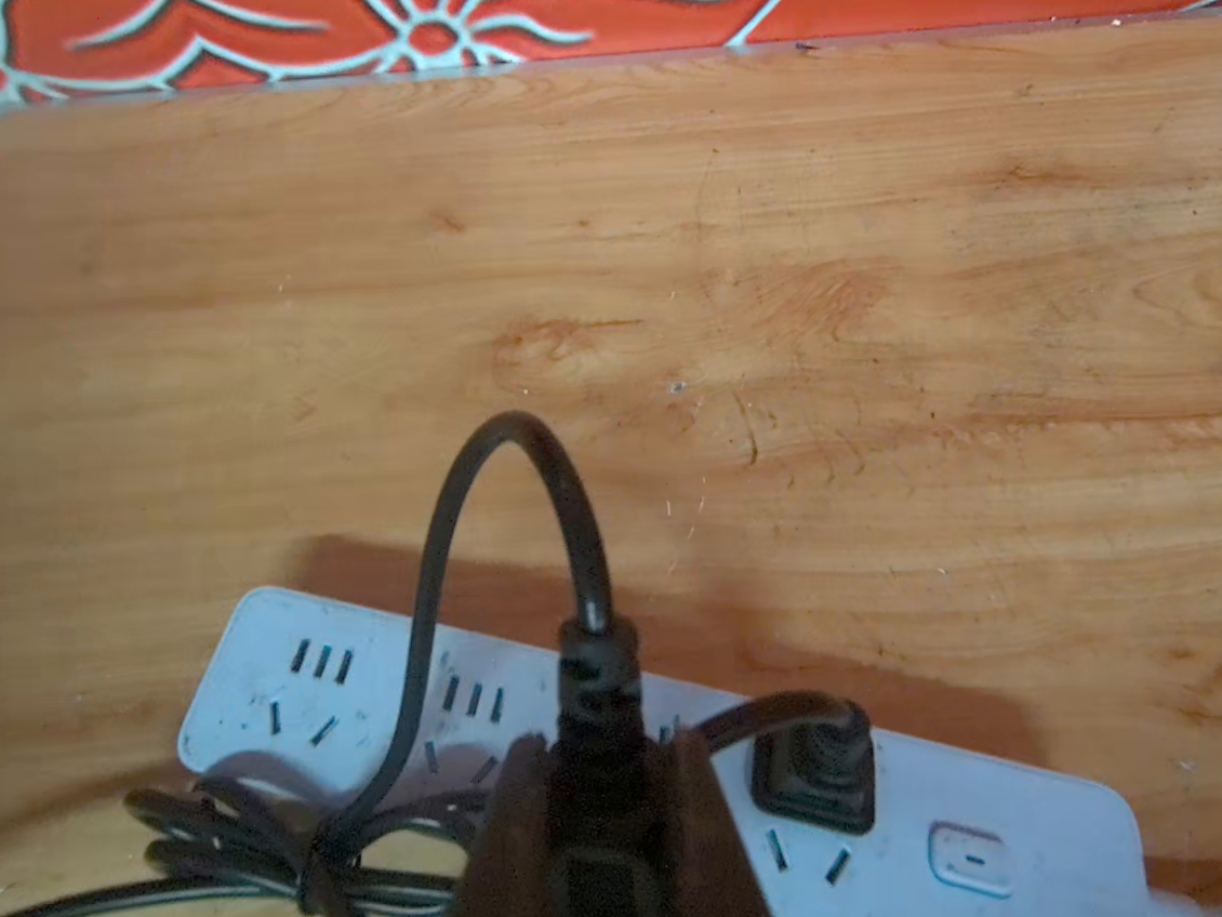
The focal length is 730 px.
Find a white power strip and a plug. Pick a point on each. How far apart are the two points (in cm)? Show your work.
White power strip: pixel (987, 892), depth ≈ 16.3 cm
Plug: pixel (814, 761), depth ≈ 16.5 cm
Gap in the image plane ≈ 4.7 cm
Depth gap = 16.5 - 16.3 = 0.2 cm
Distance = √(gap in the image plane² + depth gap²) = √(4.7² + 0.2²) = 4.7 cm
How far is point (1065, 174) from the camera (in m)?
0.32
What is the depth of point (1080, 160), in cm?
32.2
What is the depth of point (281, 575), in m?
0.23
